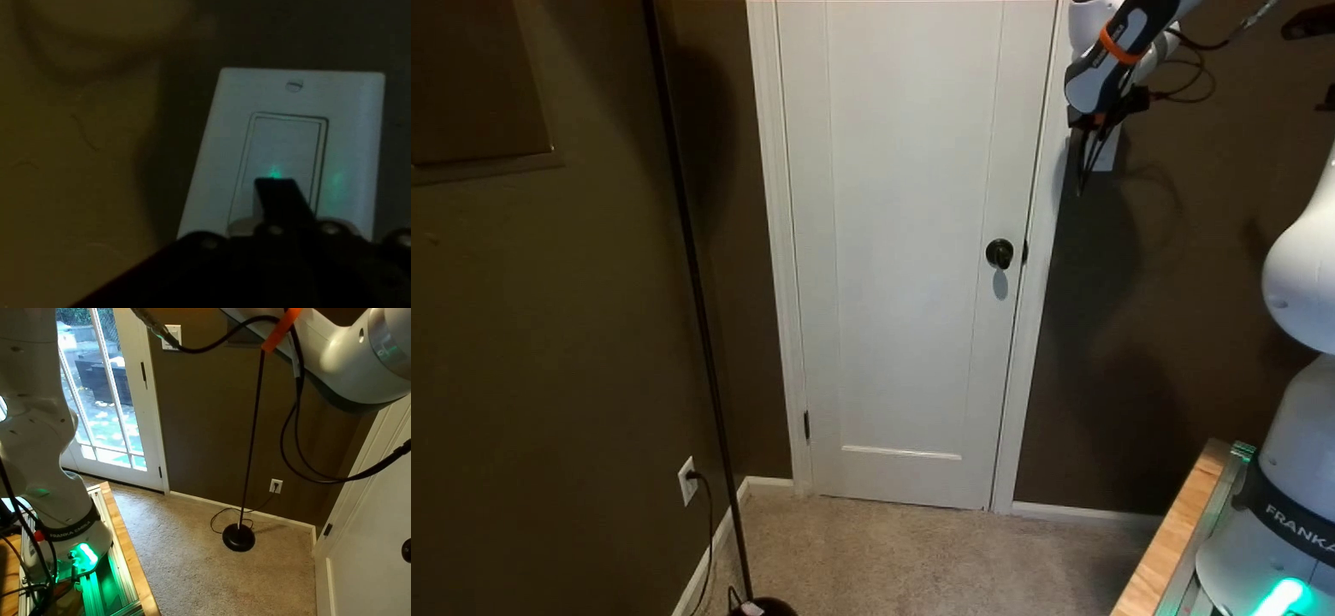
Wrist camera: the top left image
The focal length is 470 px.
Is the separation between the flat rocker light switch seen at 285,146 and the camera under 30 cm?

Yes

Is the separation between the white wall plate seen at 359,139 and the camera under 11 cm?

No

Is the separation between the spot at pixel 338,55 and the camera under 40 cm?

Yes

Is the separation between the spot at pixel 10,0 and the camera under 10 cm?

No

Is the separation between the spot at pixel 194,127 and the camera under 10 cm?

No

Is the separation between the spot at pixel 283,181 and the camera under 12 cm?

No

